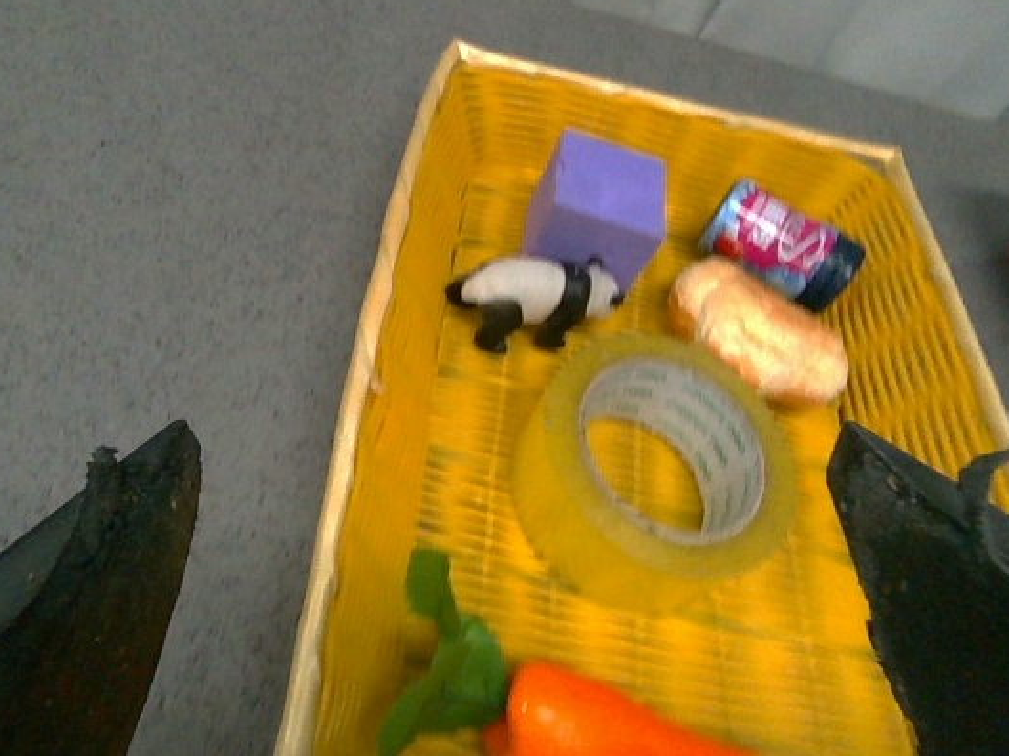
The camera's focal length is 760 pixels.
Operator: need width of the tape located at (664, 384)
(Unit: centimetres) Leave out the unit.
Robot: 12.0
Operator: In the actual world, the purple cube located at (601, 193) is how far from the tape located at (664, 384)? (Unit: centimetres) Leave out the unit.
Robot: 10.0
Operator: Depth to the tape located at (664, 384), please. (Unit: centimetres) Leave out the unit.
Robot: 35.2
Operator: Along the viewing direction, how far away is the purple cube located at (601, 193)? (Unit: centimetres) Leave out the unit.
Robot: 38.1
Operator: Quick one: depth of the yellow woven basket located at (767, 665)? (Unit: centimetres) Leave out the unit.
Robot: 32.1
